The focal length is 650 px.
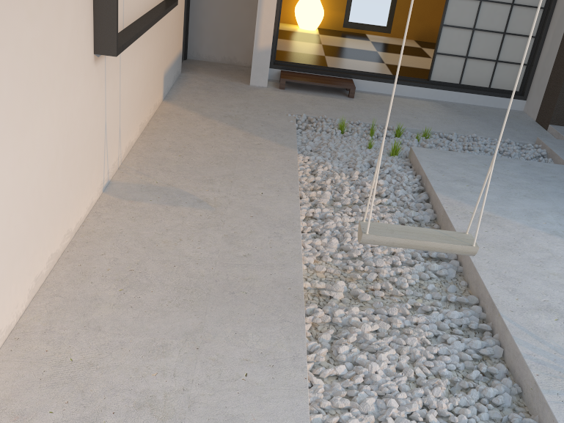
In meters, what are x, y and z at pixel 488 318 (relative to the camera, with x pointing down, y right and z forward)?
(0.47, 0.92, 2.85)

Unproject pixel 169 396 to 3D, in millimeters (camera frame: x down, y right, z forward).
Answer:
(609, -373, 2088)

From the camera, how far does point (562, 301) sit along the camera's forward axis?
9.53 ft

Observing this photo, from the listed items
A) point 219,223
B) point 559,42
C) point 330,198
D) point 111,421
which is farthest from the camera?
point 559,42

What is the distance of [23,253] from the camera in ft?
7.75

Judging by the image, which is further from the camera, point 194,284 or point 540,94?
point 540,94

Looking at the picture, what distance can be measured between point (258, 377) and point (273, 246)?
1.03 metres

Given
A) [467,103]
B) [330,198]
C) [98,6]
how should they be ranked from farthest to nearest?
1. [467,103]
2. [330,198]
3. [98,6]

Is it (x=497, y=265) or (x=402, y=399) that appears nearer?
(x=402, y=399)

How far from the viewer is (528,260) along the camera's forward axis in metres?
3.26

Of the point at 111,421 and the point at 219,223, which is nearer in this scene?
the point at 111,421

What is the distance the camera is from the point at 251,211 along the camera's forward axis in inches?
139

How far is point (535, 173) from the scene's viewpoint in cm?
457

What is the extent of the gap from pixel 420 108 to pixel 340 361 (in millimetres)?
4107

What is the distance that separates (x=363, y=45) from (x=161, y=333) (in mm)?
6456

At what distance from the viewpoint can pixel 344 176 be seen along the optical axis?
426 cm

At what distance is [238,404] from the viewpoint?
209 cm

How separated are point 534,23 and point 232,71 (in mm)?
4574

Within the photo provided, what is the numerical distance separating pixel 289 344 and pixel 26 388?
0.95 meters

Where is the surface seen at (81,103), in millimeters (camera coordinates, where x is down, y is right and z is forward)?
(-482, -901, 2955)

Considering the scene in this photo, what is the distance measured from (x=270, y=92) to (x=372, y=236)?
3702 mm

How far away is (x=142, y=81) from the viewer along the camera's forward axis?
4.35 metres

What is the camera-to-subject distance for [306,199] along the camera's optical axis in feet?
12.7
